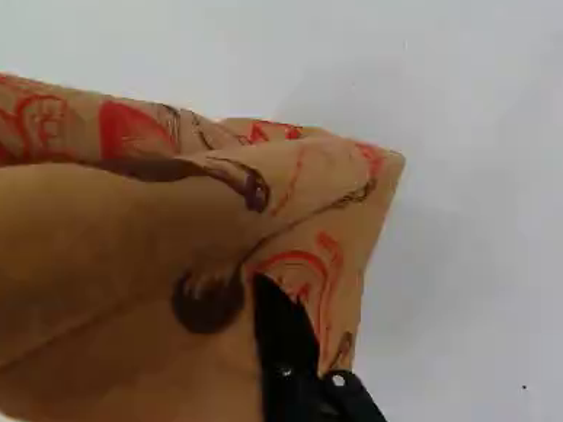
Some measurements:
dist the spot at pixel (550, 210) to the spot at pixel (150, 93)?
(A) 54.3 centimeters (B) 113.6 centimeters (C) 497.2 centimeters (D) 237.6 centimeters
(A) 54.3 centimeters
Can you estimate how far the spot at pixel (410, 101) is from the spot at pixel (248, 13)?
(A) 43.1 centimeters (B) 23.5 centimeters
(B) 23.5 centimeters
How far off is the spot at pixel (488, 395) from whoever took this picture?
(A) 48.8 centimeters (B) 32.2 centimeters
(A) 48.8 centimeters
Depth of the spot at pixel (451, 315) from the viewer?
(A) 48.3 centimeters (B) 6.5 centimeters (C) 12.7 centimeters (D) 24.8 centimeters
(A) 48.3 centimeters
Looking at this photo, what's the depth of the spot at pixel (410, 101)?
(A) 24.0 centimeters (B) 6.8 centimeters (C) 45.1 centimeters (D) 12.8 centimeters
(C) 45.1 centimeters
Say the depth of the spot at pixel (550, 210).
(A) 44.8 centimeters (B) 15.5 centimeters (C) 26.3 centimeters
(A) 44.8 centimeters
